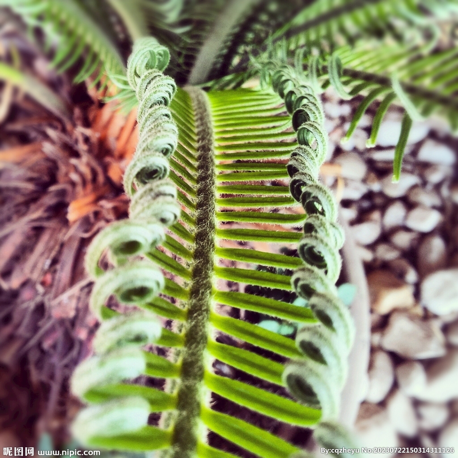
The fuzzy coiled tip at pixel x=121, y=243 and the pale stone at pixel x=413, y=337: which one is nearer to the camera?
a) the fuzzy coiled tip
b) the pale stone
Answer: a
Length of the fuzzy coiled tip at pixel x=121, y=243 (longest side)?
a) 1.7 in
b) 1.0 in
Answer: b
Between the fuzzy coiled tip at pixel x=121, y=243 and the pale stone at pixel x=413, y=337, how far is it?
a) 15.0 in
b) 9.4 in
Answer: b
